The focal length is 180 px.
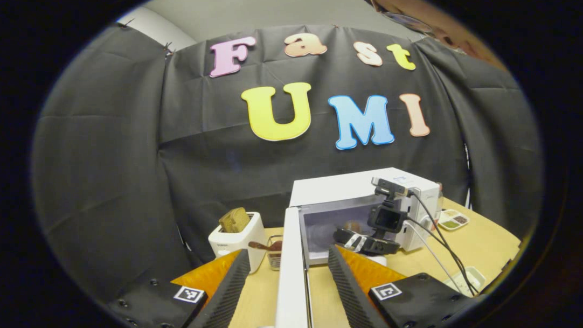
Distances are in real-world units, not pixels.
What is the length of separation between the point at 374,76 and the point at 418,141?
514 millimetres

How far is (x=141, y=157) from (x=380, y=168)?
3.903 ft

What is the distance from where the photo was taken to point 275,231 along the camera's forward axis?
2.411 ft

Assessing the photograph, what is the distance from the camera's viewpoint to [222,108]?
774 millimetres

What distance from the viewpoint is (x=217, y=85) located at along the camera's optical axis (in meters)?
0.785

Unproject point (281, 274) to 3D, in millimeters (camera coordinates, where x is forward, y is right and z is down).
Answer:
(171, -11, 155)

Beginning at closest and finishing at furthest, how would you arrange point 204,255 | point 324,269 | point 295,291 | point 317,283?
point 295,291 → point 317,283 → point 324,269 → point 204,255

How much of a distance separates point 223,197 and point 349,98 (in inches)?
34.07

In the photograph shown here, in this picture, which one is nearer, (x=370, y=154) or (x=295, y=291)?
(x=295, y=291)

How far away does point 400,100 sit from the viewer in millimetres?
832

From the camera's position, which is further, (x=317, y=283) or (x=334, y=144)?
(x=334, y=144)

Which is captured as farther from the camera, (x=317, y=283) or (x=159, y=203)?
(x=159, y=203)

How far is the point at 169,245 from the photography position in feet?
1.964

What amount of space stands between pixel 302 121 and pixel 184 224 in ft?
2.829

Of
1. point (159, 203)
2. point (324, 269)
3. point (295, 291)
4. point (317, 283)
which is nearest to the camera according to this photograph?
point (295, 291)

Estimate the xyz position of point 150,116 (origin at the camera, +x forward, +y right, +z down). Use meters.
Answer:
(0.622, -0.709, -0.292)

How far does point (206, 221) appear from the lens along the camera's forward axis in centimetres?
75.5

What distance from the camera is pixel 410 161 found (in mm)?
829

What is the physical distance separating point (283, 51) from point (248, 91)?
0.385m

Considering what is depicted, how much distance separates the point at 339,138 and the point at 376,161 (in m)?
0.253

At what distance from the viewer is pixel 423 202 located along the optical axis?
0.363 meters

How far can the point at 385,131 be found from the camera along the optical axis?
836 mm

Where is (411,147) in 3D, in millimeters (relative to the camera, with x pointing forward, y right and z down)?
(827, 704, -118)
